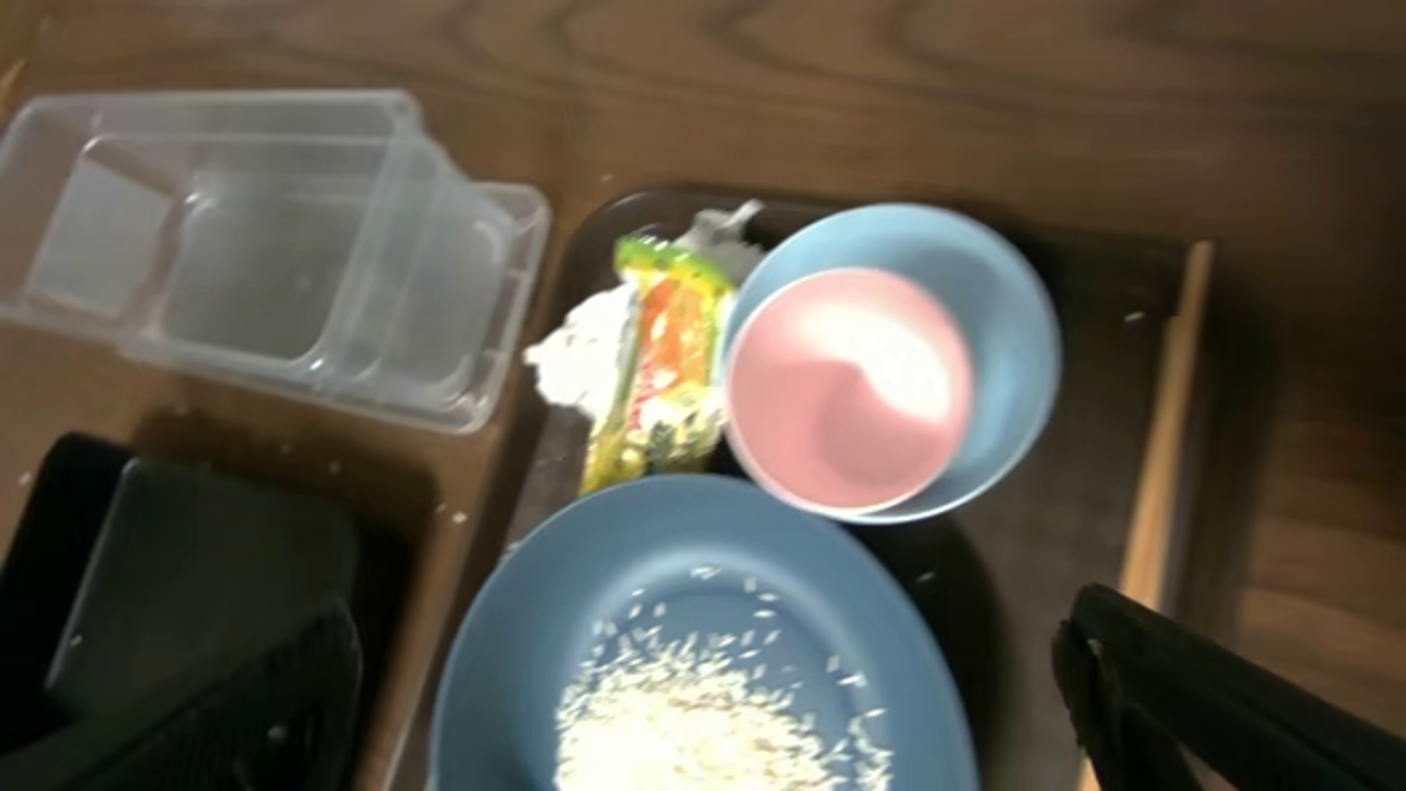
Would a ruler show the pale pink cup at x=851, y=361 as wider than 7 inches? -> No
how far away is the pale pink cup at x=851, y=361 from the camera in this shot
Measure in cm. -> About 23.1 centimetres
